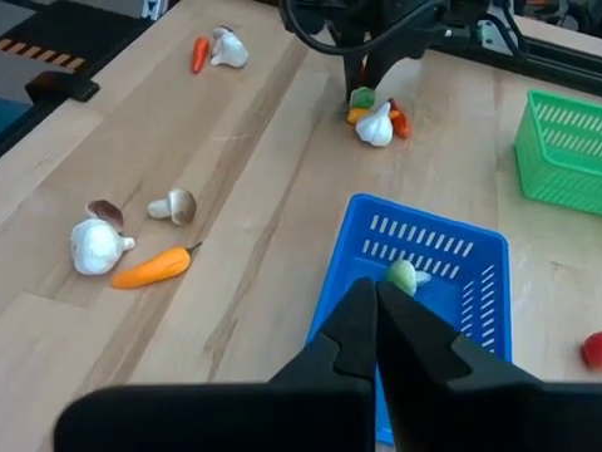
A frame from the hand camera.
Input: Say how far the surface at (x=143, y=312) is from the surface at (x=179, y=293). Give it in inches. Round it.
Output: approximately 1 inch
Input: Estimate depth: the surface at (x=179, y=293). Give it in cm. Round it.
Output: approximately 29 centimeters
